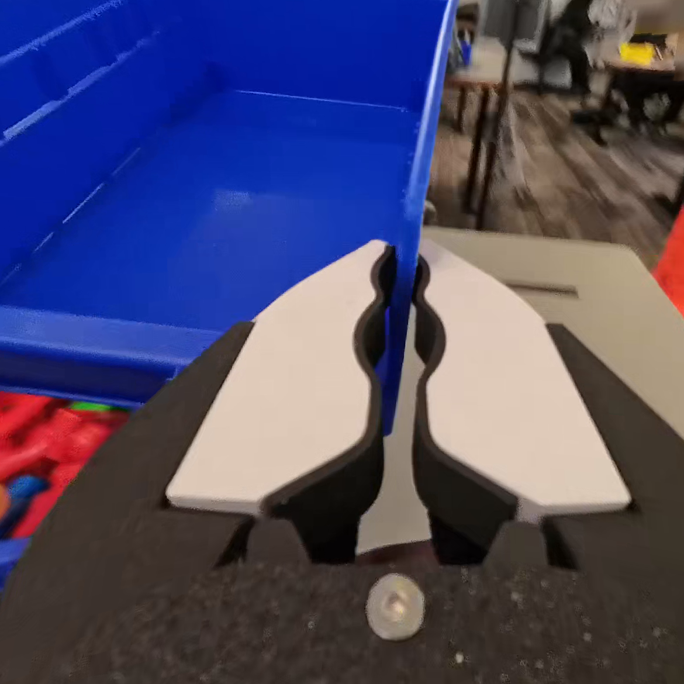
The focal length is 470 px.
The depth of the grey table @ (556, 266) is 68 cm.
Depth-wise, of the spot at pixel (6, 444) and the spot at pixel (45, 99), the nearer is the spot at pixel (45, 99).
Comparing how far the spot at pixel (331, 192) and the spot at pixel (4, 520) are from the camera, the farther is the spot at pixel (4, 520).
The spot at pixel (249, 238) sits 25 cm from the camera.
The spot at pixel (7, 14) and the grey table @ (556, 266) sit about 67 cm from each other.
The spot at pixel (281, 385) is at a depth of 8 cm.
